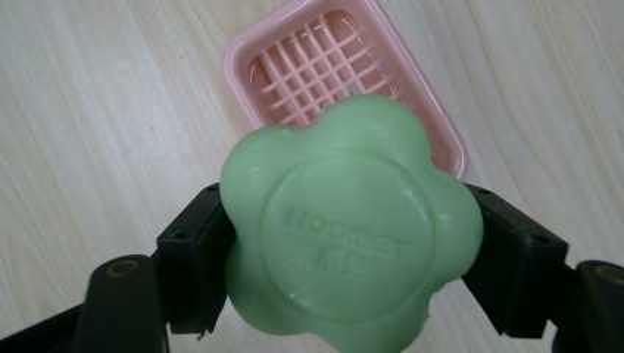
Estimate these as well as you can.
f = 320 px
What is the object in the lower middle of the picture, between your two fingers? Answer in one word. Soap
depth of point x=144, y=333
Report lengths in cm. About 5 cm
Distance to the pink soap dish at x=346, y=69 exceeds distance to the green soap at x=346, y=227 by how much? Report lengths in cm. About 10 cm
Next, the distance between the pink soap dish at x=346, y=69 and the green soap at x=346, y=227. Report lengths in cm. About 12 cm
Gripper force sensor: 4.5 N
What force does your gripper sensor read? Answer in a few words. 4.5 N
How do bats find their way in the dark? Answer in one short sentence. Many bats use echolocation, listening for echoes of their own calls.
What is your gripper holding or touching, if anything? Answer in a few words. A green flower-shaped soap
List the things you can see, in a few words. Green soap, pink dish, black gripper fingers, wooden surface
